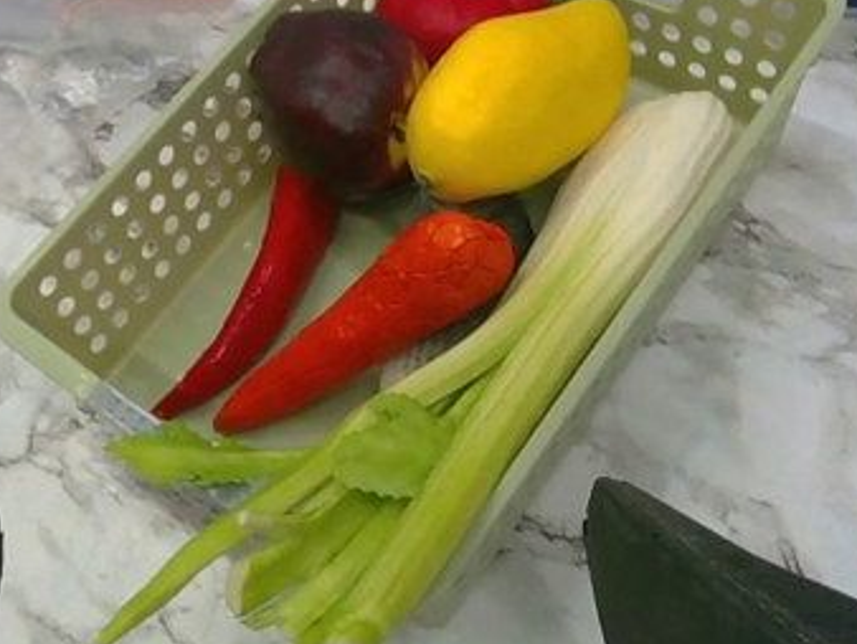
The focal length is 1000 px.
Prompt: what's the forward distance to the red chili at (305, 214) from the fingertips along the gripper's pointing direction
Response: 25.8 centimeters.

